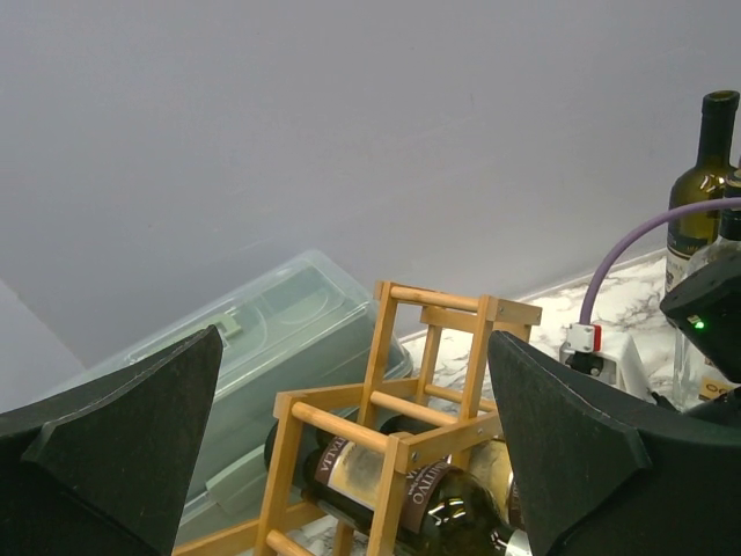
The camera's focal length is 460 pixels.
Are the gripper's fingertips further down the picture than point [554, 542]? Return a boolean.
false
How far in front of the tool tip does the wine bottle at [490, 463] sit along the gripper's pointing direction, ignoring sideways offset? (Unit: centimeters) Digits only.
5.2
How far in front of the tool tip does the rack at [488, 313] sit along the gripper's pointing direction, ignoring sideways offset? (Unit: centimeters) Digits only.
14.1
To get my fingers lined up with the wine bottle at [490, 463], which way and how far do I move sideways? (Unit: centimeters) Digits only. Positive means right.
10.8
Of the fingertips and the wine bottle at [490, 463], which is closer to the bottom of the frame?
the wine bottle at [490, 463]
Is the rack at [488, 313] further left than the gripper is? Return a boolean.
false
